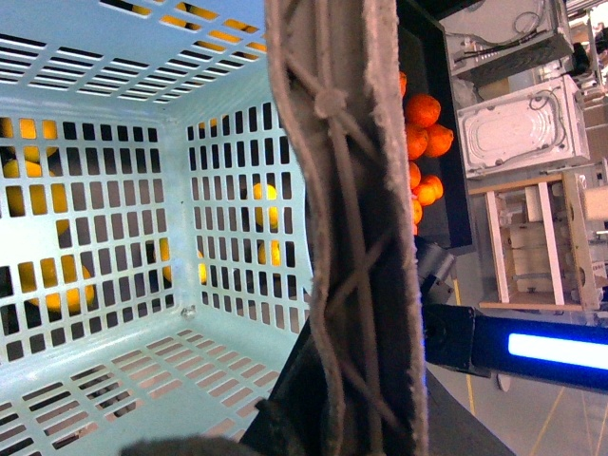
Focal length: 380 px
the point at <160, 420> distance from viewpoint (cm): 24.3
front-most of the point at <32, 66>, the point at <122, 103>: point at <32, 66>
the point at <143, 196> depth (cm): 33.1
deeper of the point at <62, 123> and the point at <142, 199>: point at <142, 199>
distance from camera to the point at <116, 226> (cm): 31.6
Euclidean distance the point at <122, 103> to the point at <160, 420> (cm): 24.1
